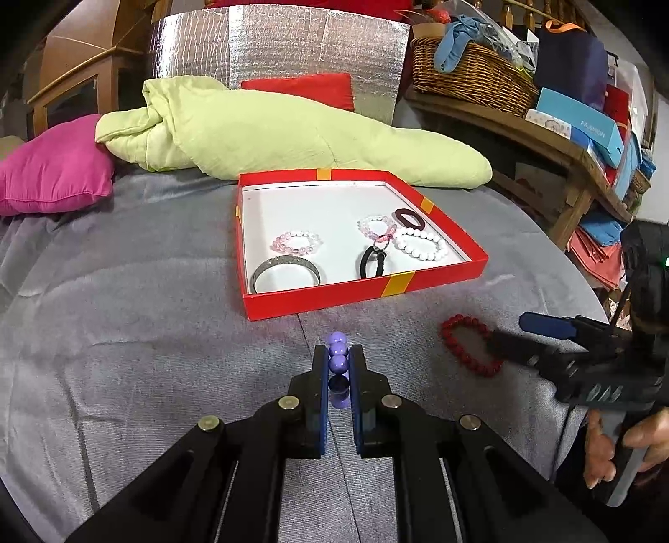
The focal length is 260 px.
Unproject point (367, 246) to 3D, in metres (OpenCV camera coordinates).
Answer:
(0.038, -0.046, 0.289)

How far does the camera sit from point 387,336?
20.6cm

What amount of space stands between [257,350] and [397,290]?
0.137 m

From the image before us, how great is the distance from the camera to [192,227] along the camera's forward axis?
0.303 metres

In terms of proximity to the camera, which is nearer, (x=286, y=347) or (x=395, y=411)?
(x=395, y=411)

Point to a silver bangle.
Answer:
(286, 274)

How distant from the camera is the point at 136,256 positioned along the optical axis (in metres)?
0.247

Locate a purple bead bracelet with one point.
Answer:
(337, 364)

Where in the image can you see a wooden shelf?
(555, 146)

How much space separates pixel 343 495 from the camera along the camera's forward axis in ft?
0.391

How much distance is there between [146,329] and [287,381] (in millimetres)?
135

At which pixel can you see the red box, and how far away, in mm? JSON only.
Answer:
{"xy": [317, 299], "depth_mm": 210}

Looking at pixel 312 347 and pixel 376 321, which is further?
pixel 376 321

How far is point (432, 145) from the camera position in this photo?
0.468 metres

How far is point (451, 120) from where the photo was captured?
3.045 ft

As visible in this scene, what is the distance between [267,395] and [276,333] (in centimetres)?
5.4

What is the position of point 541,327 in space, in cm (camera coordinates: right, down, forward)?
(19.2, 3.8, 17.8)

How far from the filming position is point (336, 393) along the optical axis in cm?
11.7

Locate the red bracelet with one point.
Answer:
(458, 321)

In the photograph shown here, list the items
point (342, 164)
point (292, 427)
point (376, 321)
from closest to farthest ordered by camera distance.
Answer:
1. point (292, 427)
2. point (376, 321)
3. point (342, 164)

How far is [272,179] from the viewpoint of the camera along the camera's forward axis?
14.93 inches

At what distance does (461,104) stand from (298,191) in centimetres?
68.5

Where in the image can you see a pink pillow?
[54, 167]
